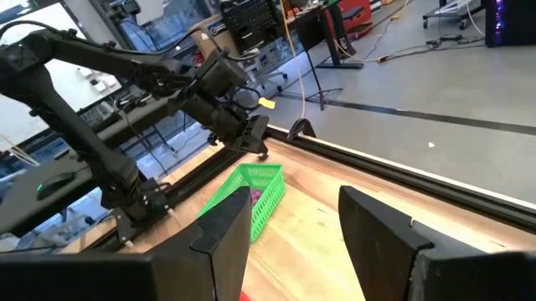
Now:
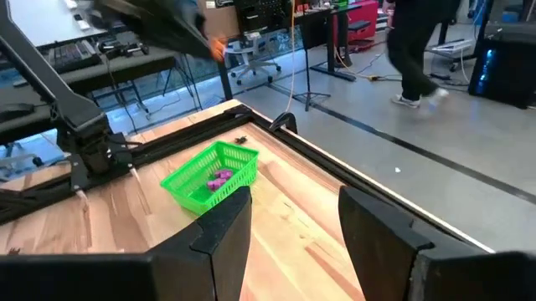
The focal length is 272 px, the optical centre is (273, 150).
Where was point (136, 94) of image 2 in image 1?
[159, 136]
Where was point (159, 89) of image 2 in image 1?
[179, 126]
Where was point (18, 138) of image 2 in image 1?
[69, 203]
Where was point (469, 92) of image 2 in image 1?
[487, 45]
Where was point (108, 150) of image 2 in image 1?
[144, 197]
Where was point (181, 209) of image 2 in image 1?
hidden
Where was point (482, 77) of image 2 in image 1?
[498, 25]
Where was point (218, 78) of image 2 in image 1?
hidden
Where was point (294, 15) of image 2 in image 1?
[286, 22]
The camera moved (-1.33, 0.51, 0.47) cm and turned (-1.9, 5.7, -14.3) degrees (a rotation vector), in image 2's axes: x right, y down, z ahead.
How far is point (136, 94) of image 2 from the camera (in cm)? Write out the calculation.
In image 1: (159, 136)
Lens distortion: small
Corrected for the turn = (159, 136) rotated by (1.9, -5.7, 14.3) degrees = (134, 93)
Parallax in x = 134 - 136 = -2 px, too small to triangulate
Depth ≈ 316.6 cm
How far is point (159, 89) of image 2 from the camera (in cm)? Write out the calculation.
In image 1: (179, 126)
Lens distortion: small
Corrected for the turn = (179, 126) rotated by (1.9, -5.7, 14.3) degrees = (158, 89)
Parallax in x = 158 - 159 = -1 px, too small to triangulate
Depth ≈ 337.4 cm
